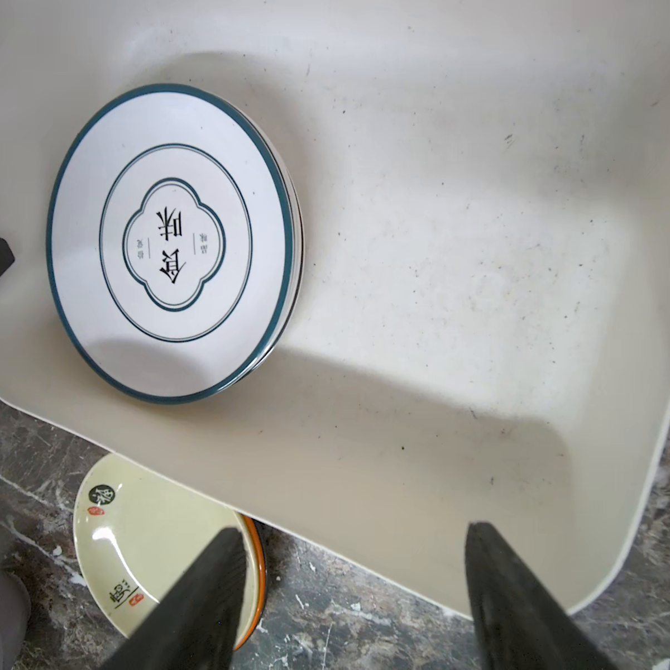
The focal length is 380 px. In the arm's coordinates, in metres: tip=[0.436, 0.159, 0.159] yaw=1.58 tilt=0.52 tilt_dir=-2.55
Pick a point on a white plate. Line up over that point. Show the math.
White plate: pixel (172, 231)
Spot straight below the gripper: (422, 411)
Offset right in the image ≈ -0.152 m
Offset up in the image ≈ 0.105 m
Image right, in the arm's axes = (cos(yaw), sin(yaw)) = (cos(1.58), sin(1.58)) = (-0.009, 1.000)
Image up, in the arm's axes = (-sin(yaw), cos(yaw)) = (-1.000, -0.009)
Move = offset right · image right + offset up · image up = -0.152 · (-0.009, 1.000) + 0.105 · (-1.000, -0.009) = (-0.104, -0.153) m
Target = tip + move = (0.436, 0.159) + (-0.104, -0.153) = (0.332, 0.006) m
Length of the move = √((-0.104)² + (-0.153)²) = 0.185 m
Lined up to begin with (within 0.02 m)? 0.185 ≥ 0.02, so no
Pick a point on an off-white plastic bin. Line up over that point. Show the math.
Off-white plastic bin: pixel (522, 152)
Spot straight below the gripper: (422, 411)
Offset right in the image ≈ 0.053 m
Offset up in the image ≈ 0.136 m
Image right, in the arm's axes = (cos(yaw), sin(yaw)) = (cos(1.58), sin(1.58)) = (-0.009, 1.000)
Image up, in the arm's axes = (-sin(yaw), cos(yaw)) = (-1.000, -0.009)
Move = offset right · image right + offset up · image up = 0.053 · (-0.009, 1.000) + 0.136 · (-1.000, -0.009) = (-0.136, 0.052) m
Target = tip + move = (0.436, 0.159) + (-0.136, 0.052) = (0.300, 0.211) m
Length of the move = √((-0.136)² + 0.052²) = 0.146 m
Lined up to begin with (within 0.02 m)? 0.146 ≥ 0.02, so no
